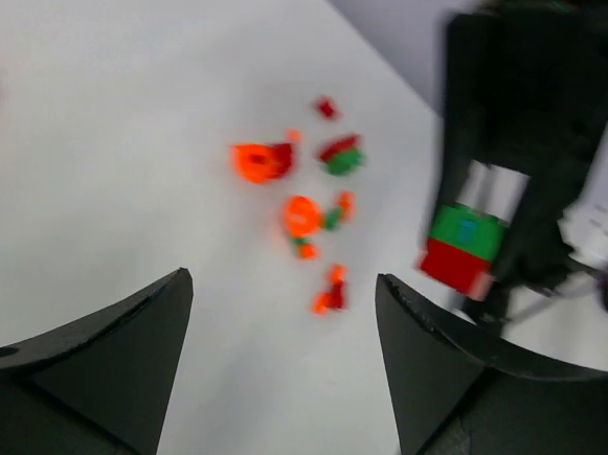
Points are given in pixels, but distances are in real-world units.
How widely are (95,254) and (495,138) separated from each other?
0.321m

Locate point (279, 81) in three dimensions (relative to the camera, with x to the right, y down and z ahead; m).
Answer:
(-0.034, -0.207, 0.578)

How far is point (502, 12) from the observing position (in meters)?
0.178

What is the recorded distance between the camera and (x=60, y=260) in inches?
13.17

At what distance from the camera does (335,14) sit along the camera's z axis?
734mm

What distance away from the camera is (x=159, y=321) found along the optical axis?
0.118 metres

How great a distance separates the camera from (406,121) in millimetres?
723

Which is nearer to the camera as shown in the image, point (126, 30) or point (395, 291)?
point (395, 291)

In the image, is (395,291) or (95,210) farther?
(95,210)

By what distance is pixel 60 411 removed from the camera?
0.069 meters

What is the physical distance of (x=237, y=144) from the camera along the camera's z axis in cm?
48.8

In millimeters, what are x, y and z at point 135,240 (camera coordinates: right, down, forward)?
(-156, 12, 377)

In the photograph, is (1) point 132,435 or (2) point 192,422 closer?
(1) point 132,435

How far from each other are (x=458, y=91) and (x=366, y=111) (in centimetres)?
49.2

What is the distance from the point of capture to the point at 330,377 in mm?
436

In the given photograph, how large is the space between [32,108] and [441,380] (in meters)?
0.424

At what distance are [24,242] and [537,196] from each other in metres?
0.366

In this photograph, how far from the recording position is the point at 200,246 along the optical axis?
0.411 metres

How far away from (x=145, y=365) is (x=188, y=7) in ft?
1.798

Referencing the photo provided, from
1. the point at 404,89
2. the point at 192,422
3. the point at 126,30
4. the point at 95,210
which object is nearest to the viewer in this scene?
the point at 192,422

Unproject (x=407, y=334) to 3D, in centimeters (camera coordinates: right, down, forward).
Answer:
(2.8, 2.8, 10.9)

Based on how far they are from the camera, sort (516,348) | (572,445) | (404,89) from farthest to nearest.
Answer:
(404,89), (516,348), (572,445)

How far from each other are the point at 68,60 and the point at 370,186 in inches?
15.80
